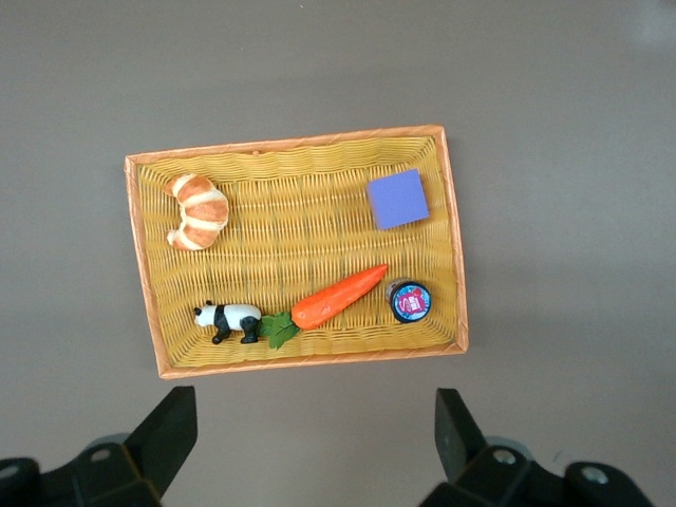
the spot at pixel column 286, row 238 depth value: 561 millimetres
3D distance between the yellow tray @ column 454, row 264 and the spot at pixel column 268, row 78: 348 millimetres
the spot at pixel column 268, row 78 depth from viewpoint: 550 millimetres
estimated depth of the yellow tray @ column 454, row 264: 499 millimetres
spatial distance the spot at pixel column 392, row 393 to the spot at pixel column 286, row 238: 262 millimetres
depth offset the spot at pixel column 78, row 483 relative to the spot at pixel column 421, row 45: -448 millimetres
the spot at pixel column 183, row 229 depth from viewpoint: 523 millimetres
